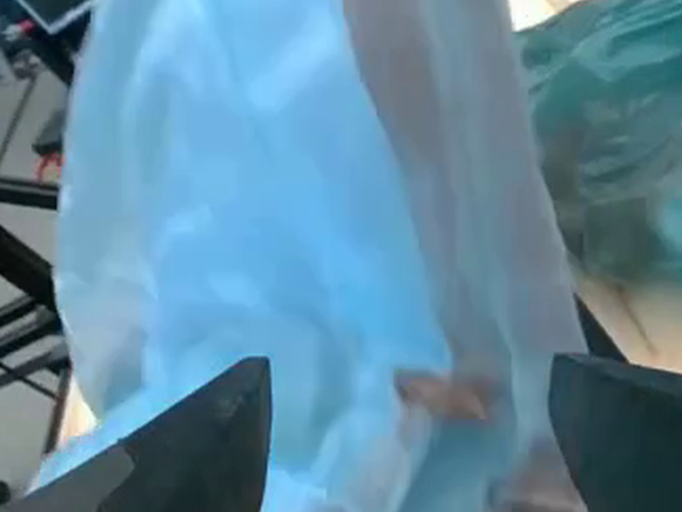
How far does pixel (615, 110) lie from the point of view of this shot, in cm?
~40.0 cm.
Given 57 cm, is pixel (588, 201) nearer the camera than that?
Yes.
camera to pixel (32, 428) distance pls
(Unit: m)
~2.010 m.
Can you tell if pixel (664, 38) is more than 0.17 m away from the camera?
Yes.
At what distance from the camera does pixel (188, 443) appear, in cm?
~7.5 cm.
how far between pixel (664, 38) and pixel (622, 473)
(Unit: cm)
~38.0 cm.
